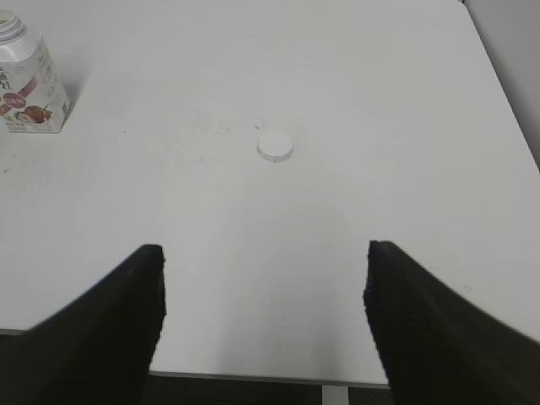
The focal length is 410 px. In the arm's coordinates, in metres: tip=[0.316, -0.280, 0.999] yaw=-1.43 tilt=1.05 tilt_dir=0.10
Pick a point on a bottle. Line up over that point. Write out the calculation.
Bottle: pixel (29, 83)
Going straight down, the gripper lands at: (245, 401)
Gap right in the image ≈ -0.208 m
Gap up in the image ≈ 0.262 m
Image right, in the arm's axes = (cos(yaw), sin(yaw)) = (cos(-1.43), sin(-1.43)) = (0.140, -0.990)
Image up, in the arm's axes = (-sin(yaw), cos(yaw)) = (0.990, 0.140)
Move = gap right × image right + gap up × image up = -0.208 × (0.140, -0.990) + 0.262 × (0.990, 0.140) = (0.230, 0.243) m
Goal = tip + move = (0.316, -0.280) + (0.230, 0.243) = (0.546, -0.037) m
Distance to move = √(0.230² + 0.243²) = 0.335 m
Lined up before the move (within 0.02 m)? 0.335 ≥ 0.02, so no
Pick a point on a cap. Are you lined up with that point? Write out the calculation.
Cap: pixel (275, 146)
Going straight down, the gripper lands at: (245, 401)
Gap right in the image ≈ 0.027 m
Gap up in the image ≈ 0.244 m
Image right, in the arm's axes = (cos(yaw), sin(yaw)) = (cos(-1.43), sin(-1.43)) = (0.140, -0.990)
Image up, in the arm's axes = (-sin(yaw), cos(yaw)) = (0.990, 0.140)
Move = gap right × image right + gap up × image up = 0.027 × (0.140, -0.990) + 0.244 × (0.990, 0.140) = (0.245, 0.007) m
Goal = tip + move = (0.316, -0.280) + (0.245, 0.007) = (0.561, -0.273) m
Distance to move = √(0.245² + 0.007²) = 0.245 m
Lined up (within 0.02 m)? 0.245 ≥ 0.02, so no
